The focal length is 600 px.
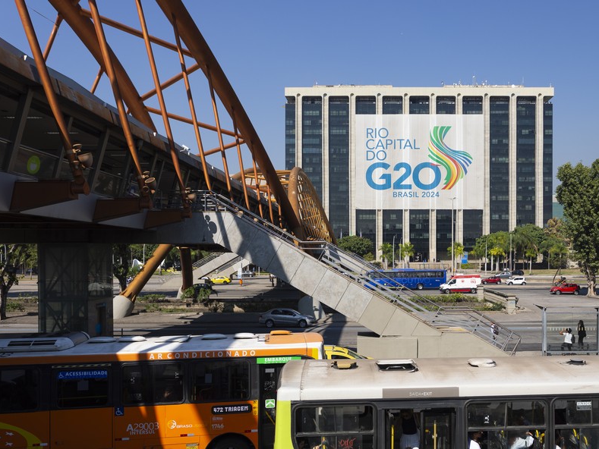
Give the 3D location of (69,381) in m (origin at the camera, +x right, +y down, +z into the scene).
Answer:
(-4.93, 3.38, 12.89)

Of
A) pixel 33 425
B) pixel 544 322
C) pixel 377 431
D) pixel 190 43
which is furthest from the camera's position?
pixel 190 43

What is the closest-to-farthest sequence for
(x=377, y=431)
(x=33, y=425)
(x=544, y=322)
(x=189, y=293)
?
1. (x=377, y=431)
2. (x=33, y=425)
3. (x=544, y=322)
4. (x=189, y=293)

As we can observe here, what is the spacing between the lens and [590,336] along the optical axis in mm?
20876

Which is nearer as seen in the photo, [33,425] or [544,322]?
[33,425]

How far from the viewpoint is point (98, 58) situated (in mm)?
30334

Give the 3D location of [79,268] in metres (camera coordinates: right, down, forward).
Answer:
(-8.67, 1.75, 23.66)

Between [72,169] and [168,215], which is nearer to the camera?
[72,169]

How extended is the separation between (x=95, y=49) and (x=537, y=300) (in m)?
44.1

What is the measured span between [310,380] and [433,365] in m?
2.48

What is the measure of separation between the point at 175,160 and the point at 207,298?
26673 mm

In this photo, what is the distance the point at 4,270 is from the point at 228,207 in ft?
76.4

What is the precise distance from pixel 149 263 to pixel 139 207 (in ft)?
85.9

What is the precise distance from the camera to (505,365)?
10729mm

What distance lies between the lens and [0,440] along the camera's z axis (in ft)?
41.3

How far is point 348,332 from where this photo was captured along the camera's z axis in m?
35.3

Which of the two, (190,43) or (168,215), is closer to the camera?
(168,215)

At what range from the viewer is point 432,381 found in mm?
9844

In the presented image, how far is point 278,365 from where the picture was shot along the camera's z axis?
13370 millimetres

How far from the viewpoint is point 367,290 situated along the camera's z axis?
21.0 metres

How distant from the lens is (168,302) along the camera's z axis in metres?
49.5

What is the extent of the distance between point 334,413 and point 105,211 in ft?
40.8

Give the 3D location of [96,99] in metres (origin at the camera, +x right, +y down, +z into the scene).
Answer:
(-6.00, -3.70, 17.77)
